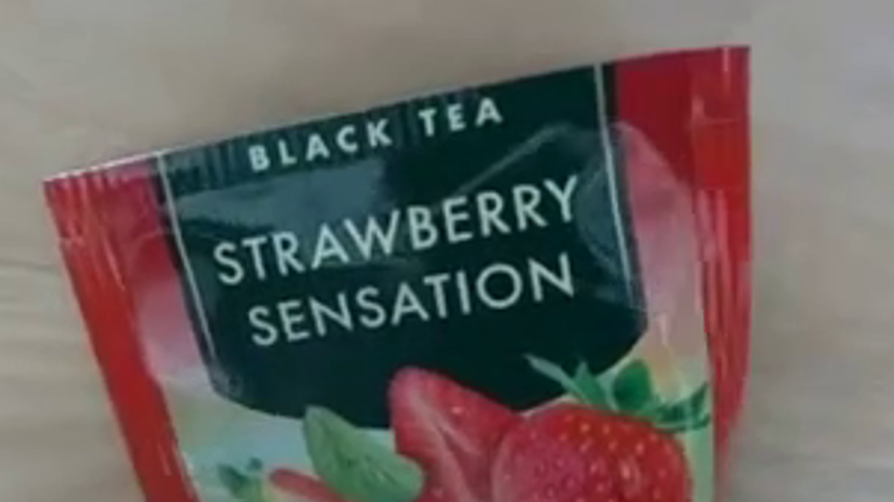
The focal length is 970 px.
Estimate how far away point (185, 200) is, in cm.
7.6
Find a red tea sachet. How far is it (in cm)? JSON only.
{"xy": [414, 289], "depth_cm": 7.6}
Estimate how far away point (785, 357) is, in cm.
8.7
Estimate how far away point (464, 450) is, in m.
0.081
